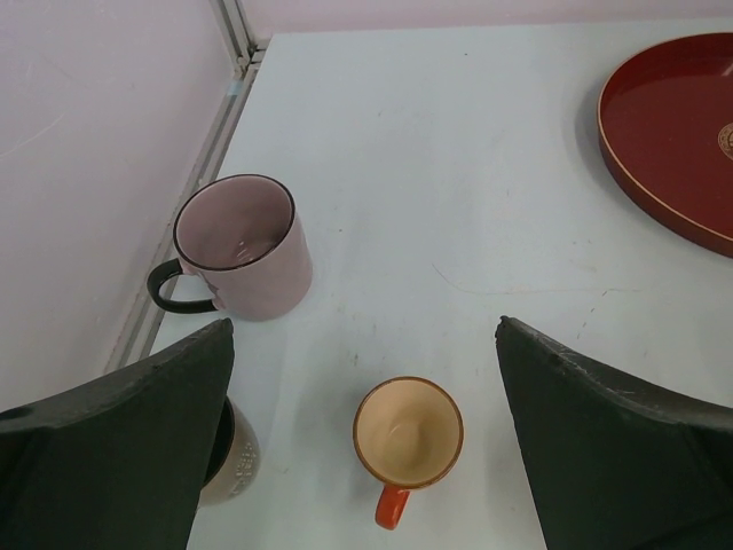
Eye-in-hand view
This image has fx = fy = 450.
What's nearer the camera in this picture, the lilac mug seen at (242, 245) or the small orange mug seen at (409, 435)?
small orange mug
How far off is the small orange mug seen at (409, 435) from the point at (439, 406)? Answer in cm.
4.3
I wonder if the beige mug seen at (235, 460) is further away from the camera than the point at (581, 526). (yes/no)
Yes
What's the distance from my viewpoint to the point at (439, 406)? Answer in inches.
10.9
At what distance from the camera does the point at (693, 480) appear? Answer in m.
0.061
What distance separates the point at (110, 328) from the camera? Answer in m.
0.415
